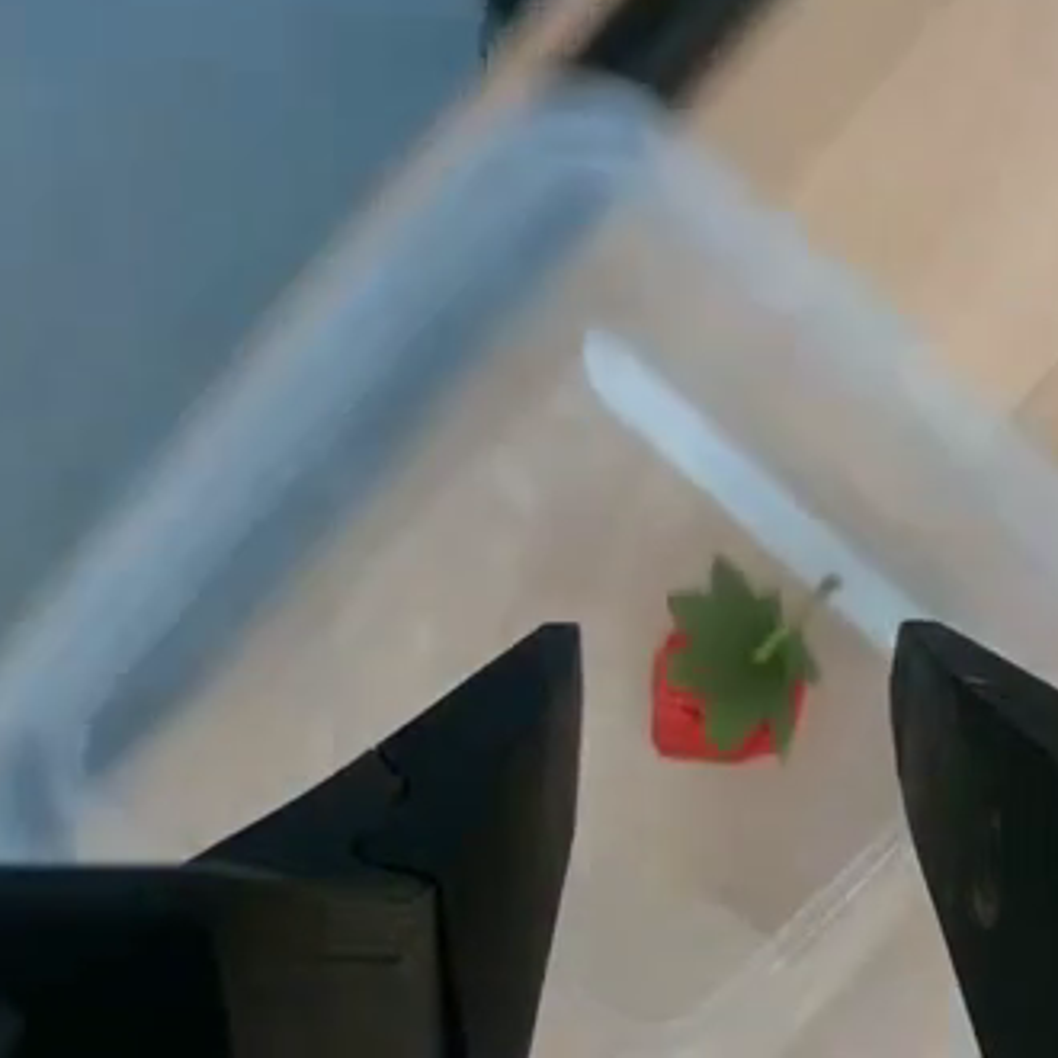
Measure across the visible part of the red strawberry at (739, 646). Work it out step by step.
True size ≈ 4.1 cm
Edges: (714, 762), (754, 584)
Size in pixels = √((754 − 714)² + (762 − 584)²) = 182 px
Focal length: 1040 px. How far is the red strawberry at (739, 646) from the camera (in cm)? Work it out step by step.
Distance = focal length × true size ÷ size in pixels = 1040 × 4.1 ÷ 182 = 23.4 cm
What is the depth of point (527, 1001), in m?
0.082
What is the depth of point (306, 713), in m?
0.246
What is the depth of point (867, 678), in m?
0.231
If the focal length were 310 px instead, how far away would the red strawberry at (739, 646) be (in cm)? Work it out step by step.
Distance = focal length × true size ÷ size in pixels = 310 × 4.1 ÷ 182 = 7.0 cm
